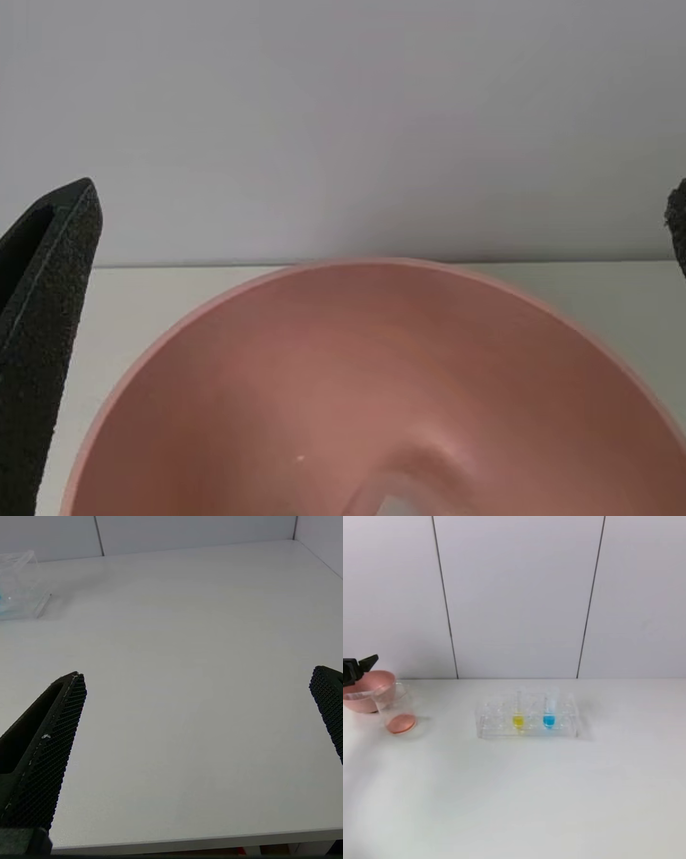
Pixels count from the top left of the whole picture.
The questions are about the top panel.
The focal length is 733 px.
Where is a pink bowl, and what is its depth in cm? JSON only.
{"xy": [388, 436], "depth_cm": 24.0}
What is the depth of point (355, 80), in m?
0.249
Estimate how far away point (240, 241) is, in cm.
30.8
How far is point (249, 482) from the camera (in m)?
0.227
